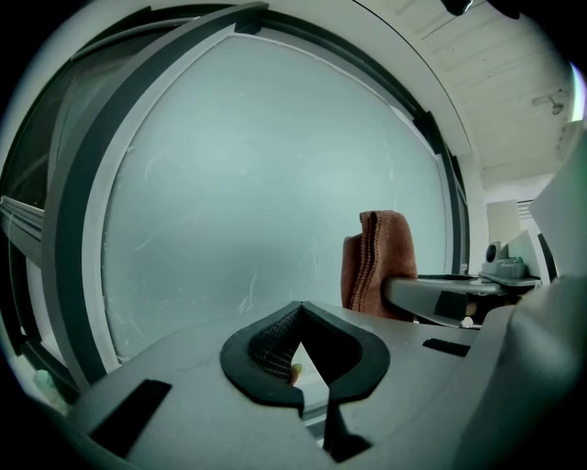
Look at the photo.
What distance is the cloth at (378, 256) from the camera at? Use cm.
11.4 centimeters
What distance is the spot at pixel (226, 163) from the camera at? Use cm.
24.4 centimeters
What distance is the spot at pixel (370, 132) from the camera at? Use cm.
42.0 centimeters
